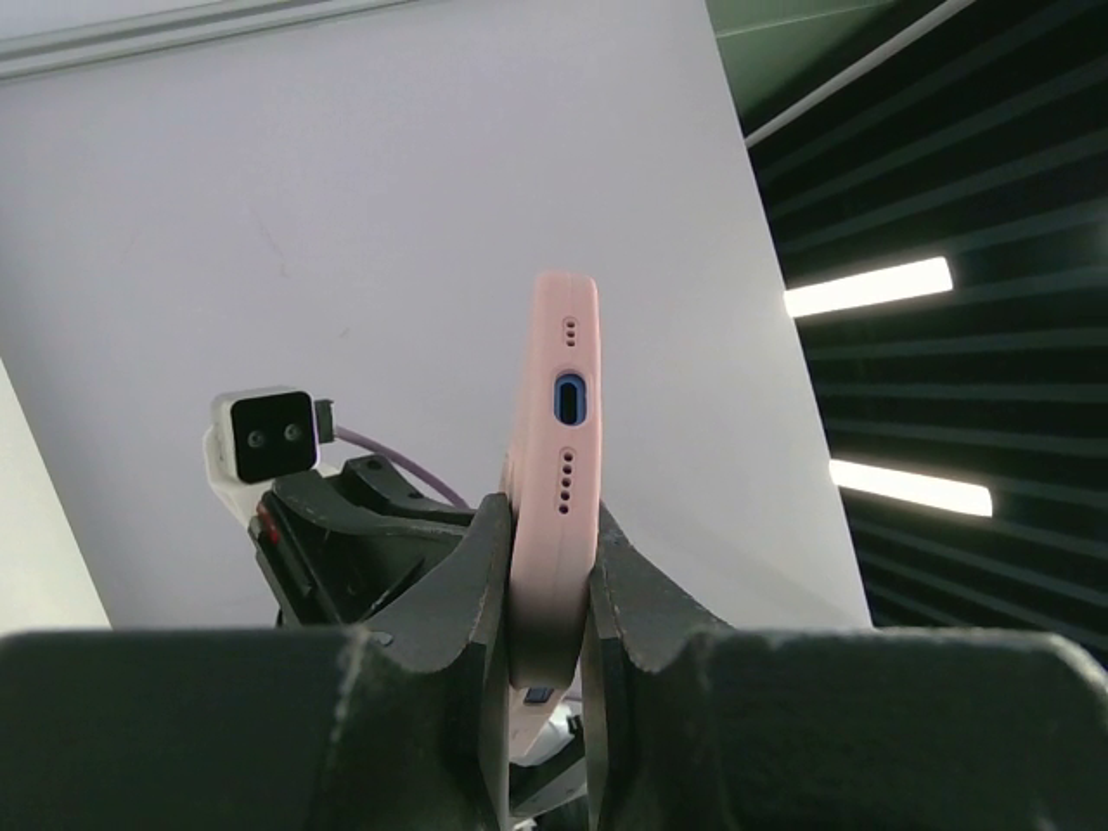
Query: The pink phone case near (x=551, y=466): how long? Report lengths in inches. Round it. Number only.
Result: 3
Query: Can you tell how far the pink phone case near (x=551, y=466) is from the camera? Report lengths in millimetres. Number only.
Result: 112
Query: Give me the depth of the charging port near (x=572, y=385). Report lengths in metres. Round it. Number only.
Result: 0.12
